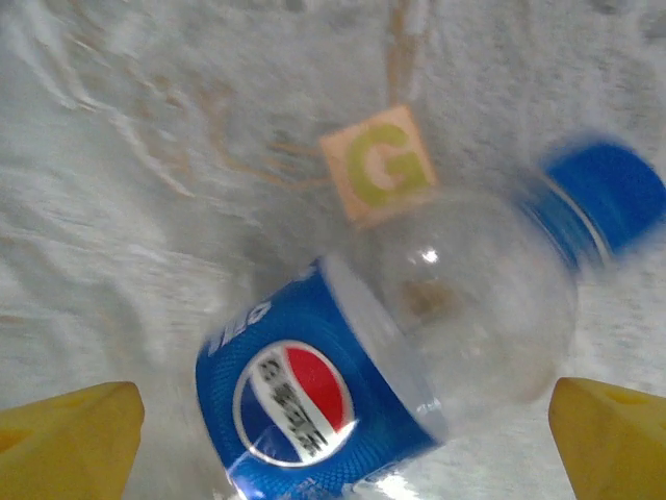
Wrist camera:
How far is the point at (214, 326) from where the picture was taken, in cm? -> Roughly 15.1 cm
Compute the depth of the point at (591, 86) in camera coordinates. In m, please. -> Roughly 0.128 m
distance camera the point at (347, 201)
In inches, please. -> Roughly 5.5 in
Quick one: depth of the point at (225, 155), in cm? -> Roughly 14.5 cm
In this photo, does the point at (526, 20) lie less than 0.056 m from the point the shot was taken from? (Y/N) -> N
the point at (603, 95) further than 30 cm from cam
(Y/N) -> N
